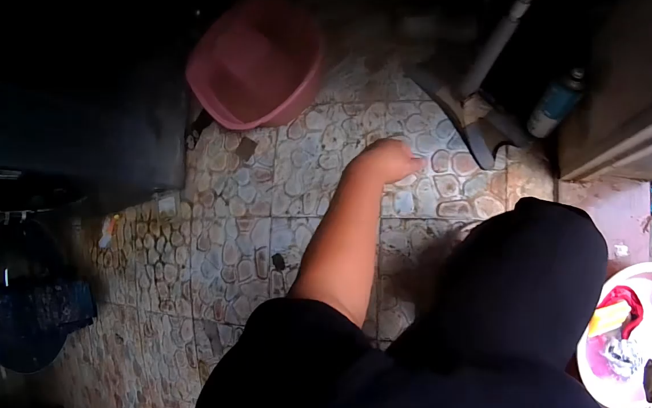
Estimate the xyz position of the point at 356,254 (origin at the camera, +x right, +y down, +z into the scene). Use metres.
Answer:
(0.032, 0.052, 0.363)

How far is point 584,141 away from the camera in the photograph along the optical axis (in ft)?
1.76

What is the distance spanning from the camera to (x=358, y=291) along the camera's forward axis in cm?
34.4

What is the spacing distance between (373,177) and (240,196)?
0.62 metres

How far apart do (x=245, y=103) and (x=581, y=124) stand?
0.79 metres

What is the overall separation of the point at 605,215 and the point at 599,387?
0.42 metres

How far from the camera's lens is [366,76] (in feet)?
2.93

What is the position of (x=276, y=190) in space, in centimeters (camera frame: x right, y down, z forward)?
(-13.2, -3.8, 93.0)

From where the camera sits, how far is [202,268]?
3.282 ft

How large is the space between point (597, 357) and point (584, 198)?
0.39 meters

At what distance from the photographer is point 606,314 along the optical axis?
1.738 feet

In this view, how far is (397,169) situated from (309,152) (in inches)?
19.31

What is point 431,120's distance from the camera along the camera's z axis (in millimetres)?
817

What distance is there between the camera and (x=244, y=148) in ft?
3.20

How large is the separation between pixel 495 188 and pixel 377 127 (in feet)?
1.06

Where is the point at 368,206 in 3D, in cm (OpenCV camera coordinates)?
(4.9, 0.3, 40.1)

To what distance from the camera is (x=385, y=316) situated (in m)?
0.79

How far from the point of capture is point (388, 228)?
2.691 feet
